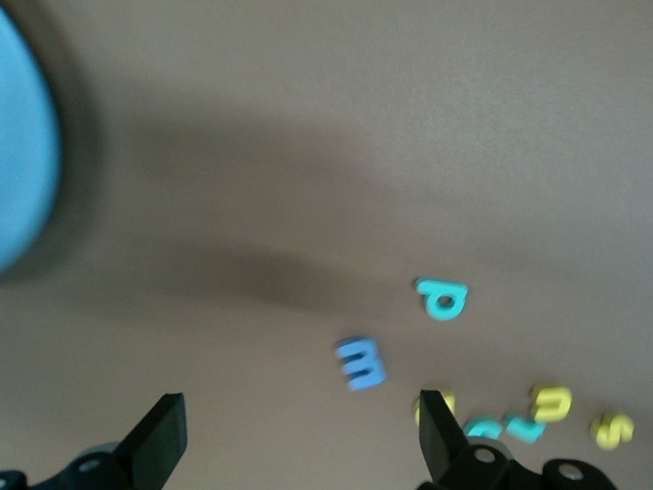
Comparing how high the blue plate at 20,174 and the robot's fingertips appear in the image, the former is higher.
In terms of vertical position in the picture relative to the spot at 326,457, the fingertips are further up.
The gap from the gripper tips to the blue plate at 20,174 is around 20.6 cm.
